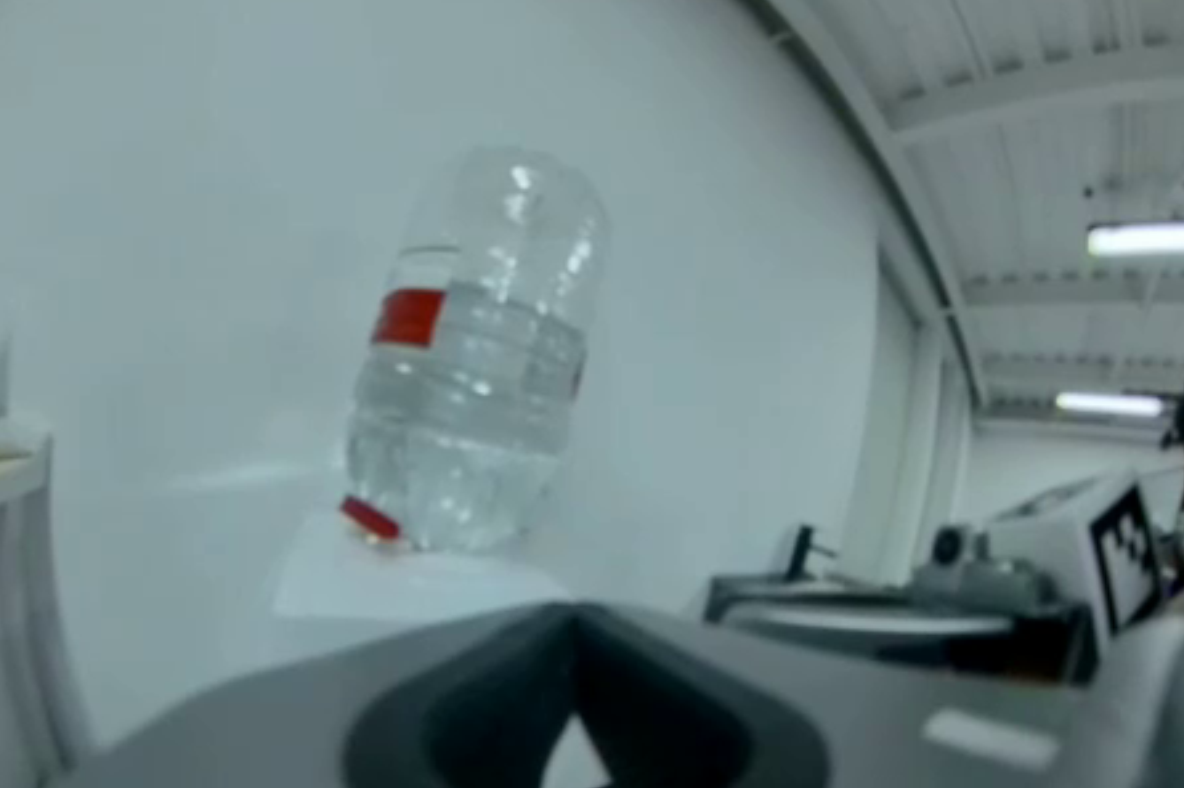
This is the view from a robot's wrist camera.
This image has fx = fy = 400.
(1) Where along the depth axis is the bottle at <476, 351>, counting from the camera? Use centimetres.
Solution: About 35.1 centimetres from the camera.
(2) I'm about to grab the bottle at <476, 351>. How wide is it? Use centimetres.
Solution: Probably around 21.1 centimetres.
